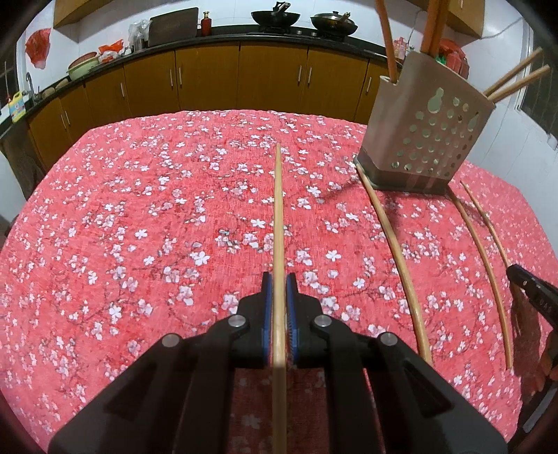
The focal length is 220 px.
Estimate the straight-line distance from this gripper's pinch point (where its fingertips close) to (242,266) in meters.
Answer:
0.026

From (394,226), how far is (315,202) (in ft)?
0.251

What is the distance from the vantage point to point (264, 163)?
21.1 cm

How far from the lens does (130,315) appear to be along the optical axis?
104 mm

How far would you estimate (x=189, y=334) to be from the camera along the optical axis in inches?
4.14

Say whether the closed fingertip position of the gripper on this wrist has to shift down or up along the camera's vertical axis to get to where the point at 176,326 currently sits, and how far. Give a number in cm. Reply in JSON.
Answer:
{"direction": "down", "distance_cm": 2.3}

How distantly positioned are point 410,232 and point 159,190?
235mm

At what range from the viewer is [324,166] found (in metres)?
0.219

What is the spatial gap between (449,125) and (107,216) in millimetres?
333

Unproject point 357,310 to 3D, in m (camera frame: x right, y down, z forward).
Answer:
(0.051, 0.053, 0.124)

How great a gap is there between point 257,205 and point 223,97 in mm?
1246

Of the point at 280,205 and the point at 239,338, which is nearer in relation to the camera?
the point at 239,338

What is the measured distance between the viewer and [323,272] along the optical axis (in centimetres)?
14.0

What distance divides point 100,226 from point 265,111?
0.903 ft

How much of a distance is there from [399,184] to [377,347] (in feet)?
0.632

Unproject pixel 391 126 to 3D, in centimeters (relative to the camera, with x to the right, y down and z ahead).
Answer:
(10.0, -9.0, 15.6)

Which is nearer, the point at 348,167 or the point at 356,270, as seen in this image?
the point at 356,270

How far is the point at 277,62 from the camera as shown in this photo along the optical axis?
3.117 ft

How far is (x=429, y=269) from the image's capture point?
0.478 feet

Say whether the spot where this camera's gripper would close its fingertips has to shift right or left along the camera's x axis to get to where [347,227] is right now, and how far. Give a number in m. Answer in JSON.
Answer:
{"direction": "right", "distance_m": 0.056}

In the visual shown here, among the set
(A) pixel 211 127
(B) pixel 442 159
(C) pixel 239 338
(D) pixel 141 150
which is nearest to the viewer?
(C) pixel 239 338

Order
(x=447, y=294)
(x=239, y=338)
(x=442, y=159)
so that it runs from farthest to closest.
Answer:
1. (x=442, y=159)
2. (x=447, y=294)
3. (x=239, y=338)

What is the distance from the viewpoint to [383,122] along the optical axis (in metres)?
0.166

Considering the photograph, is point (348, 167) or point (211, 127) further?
point (211, 127)

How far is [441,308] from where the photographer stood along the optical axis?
124 millimetres

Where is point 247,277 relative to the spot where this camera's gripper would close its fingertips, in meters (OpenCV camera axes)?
(-0.019, -0.004, 0.002)

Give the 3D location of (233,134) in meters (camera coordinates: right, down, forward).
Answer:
(-0.056, -0.117, 0.247)
